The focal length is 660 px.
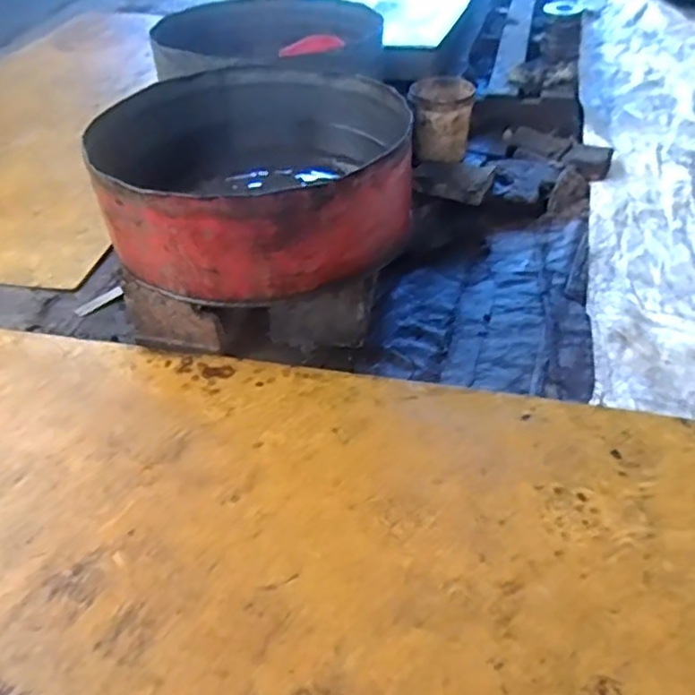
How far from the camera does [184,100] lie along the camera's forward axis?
51.12 inches

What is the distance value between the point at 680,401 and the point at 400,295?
54.8 centimetres

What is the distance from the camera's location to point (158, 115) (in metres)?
1.295

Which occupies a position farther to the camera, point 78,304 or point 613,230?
point 613,230

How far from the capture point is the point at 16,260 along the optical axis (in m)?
1.462

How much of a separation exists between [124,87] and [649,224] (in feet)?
5.746

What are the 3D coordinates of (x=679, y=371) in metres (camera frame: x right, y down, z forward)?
(0.593, 0.042, 1.176)

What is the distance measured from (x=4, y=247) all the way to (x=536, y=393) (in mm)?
1202

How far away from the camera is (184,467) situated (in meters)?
1.025

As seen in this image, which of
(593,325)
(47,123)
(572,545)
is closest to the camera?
(572,545)

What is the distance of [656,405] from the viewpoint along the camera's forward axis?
1.109m

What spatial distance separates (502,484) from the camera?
3.271 feet

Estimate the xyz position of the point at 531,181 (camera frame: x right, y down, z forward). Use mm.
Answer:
(443, -400, 1584)

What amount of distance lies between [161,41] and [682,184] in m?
1.289

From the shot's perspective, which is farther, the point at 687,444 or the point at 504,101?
the point at 504,101

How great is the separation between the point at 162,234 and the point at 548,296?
764 mm

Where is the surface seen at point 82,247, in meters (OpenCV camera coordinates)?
(-0.598, -0.226, 1.488)

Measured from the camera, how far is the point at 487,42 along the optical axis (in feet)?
7.276

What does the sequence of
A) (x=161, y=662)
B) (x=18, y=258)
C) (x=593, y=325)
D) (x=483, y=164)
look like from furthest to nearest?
1. (x=483, y=164)
2. (x=18, y=258)
3. (x=593, y=325)
4. (x=161, y=662)

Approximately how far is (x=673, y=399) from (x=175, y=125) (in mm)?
1063

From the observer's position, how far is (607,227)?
1.494m

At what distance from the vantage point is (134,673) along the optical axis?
0.817m

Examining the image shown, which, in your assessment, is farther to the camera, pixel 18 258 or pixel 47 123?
pixel 47 123
